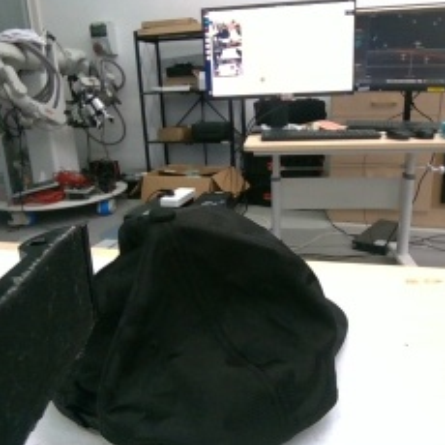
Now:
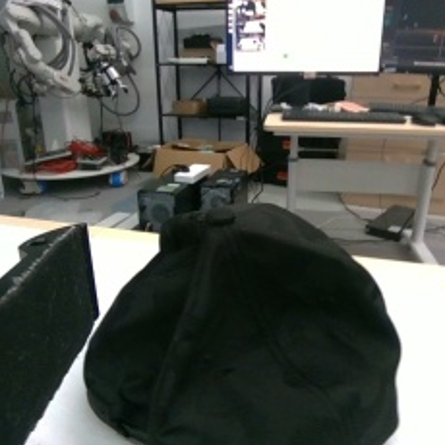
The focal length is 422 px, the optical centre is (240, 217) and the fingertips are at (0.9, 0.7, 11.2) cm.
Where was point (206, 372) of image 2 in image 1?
[152, 357]
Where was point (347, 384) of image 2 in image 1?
[283, 362]
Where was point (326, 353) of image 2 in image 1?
[265, 336]
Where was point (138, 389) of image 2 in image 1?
[94, 380]
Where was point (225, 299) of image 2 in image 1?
[168, 289]
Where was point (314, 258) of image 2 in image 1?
[250, 249]
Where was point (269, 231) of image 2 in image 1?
[208, 226]
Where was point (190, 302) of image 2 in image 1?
[133, 292]
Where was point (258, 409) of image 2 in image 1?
[199, 387]
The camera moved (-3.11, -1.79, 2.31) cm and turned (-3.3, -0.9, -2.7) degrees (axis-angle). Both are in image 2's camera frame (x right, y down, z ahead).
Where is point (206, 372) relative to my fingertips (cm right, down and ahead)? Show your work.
Match in image 1: (152, 357)
Lens distortion: small
Without the rotation = (152, 357) rotated by (3.3, 0.9, 2.7) degrees = (155, 326)
Shift in x = 155 - 206 = -51 px
Pixels from centre = 155 - 240 = -85 px
Depth = (focal length * move right - pixels from centre * move ahead) / shift = (422 * (-3.11) - (-85) * 2.31) / (-51) = (-1312.42 - (-196.35)) / (-51) = -1116.07 / (-51) = 21.9 cm
Right of the camera = (x - centre x) * depth / focal length = (206 - 240) * 21.9 / 422 = -1.8 cm
Down from the camera = (y - centre y) * depth / focal length = (372 - 217) * 21.9 / 422 = 8.0 cm
Offset = (right, down, depth) - fingertips = (-1.8, 8.0, 21.9) - (0.9, 0.7, 11.2) = (-2.7, 7.3, 10.7) cm
Would the fingertips close on that exact spot? no
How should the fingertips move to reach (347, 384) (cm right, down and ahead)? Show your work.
Match in image 1: (283, 362)
Lens distortion: small
Without the rotation = (283, 362) rotated by (3.3, 0.9, 2.7) degrees = (283, 338)
Shift in x = 283 - 347 = -64 px
Pixels from centre = 283 - 240 = 43 px
Depth = (focal length * move right - pixels from centre * move ahead) / shift = (422 * (-3.11) - 43 * 2.31) / (-64) = (-1312.42 - 99.33) / (-64) = -1411.75 / (-64) = 22.1 cm
Right of the camera = (x - centre x) * depth / focal length = (347 - 240) * 22.1 / 422 = 5.6 cm
Down from the camera = (y - centre y) * depth / focal length = (384 - 217) * 22.1 / 422 = 8.7 cm
Offset = (right, down, depth) - fingertips = (5.6, 8.7, 22.1) - (0.9, 0.7, 11.2) = (4.7, 8.0, 10.9) cm
Would the fingertips close on that exact spot? no
